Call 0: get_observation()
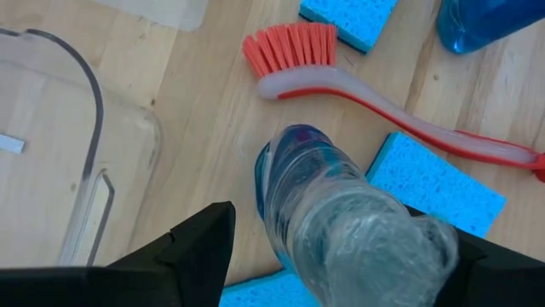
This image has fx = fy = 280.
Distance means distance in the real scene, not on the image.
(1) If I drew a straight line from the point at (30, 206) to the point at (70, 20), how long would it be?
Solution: Approximately 13.9 cm.
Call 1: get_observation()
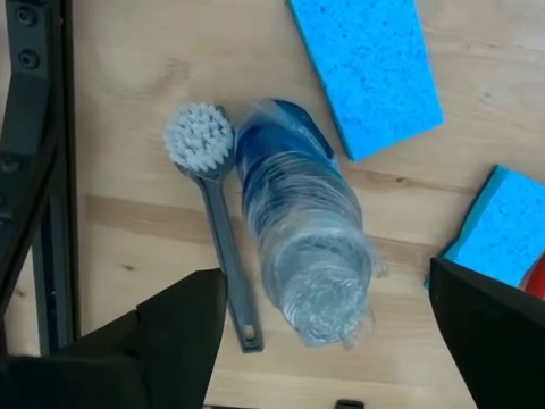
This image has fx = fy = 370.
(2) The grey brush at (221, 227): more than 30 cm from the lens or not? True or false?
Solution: False.
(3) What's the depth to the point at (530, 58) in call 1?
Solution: Approximately 22.1 cm.
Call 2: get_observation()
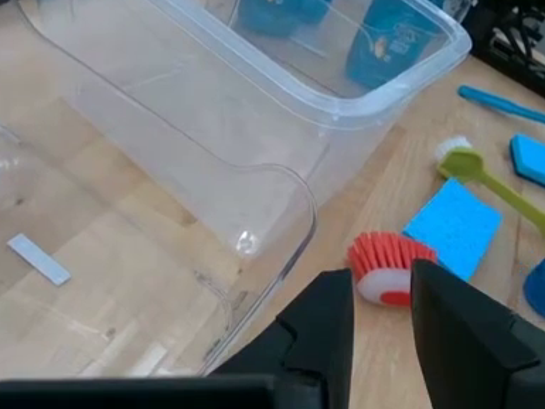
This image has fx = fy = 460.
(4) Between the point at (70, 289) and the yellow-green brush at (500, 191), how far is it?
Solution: Approximately 37.4 cm.
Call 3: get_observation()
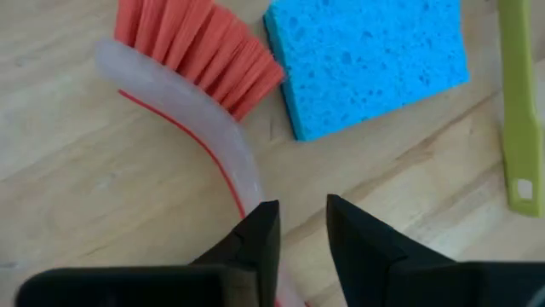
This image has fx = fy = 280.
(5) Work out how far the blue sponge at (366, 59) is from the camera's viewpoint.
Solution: Approximately 13.2 cm.
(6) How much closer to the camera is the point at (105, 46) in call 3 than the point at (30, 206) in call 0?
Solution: 10.4 cm.
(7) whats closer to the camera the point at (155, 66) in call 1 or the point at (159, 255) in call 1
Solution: The point at (155, 66) in call 1.
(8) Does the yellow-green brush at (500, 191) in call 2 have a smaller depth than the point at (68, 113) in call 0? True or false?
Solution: False.
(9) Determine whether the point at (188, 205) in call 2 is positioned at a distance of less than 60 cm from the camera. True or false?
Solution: True.
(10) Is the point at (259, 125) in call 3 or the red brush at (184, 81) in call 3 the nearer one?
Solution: The red brush at (184, 81) in call 3.
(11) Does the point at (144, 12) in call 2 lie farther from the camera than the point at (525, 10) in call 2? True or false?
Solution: False.
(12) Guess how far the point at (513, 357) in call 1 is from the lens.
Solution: Approximately 6.8 cm.
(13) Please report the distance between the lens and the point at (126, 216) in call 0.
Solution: Approximately 20.5 cm.
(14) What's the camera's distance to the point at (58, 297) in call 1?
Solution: Approximately 26.5 cm.
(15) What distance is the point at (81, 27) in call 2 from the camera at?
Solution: Approximately 30.5 cm.
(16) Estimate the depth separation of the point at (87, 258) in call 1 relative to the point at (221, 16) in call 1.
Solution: Approximately 6.2 cm.
